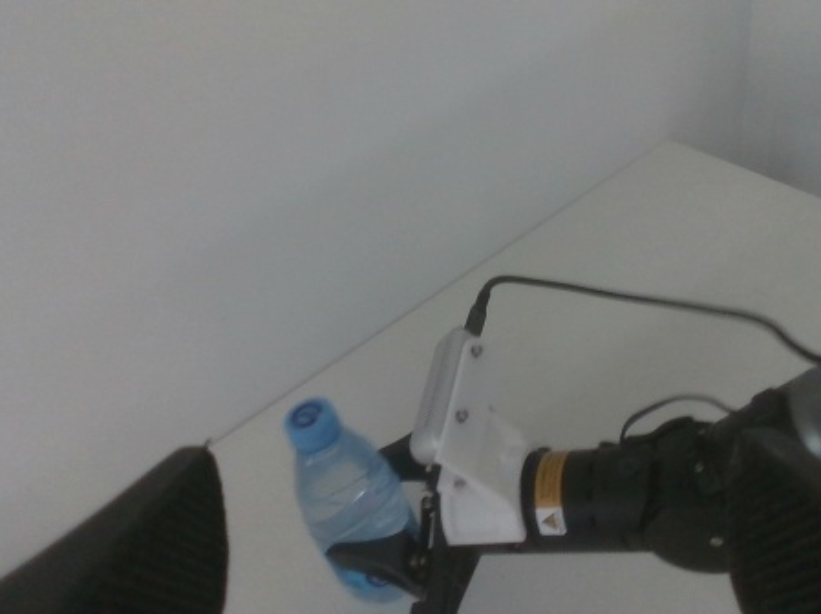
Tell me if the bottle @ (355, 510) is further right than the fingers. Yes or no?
No.
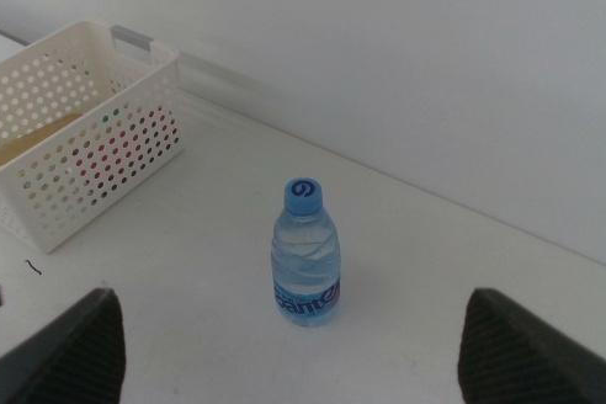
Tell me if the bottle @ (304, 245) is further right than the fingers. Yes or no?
Yes.
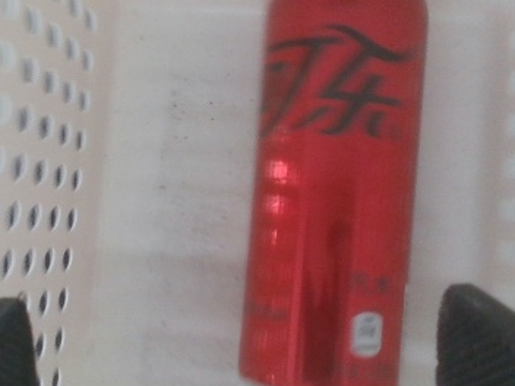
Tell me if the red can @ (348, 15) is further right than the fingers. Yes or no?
Yes.
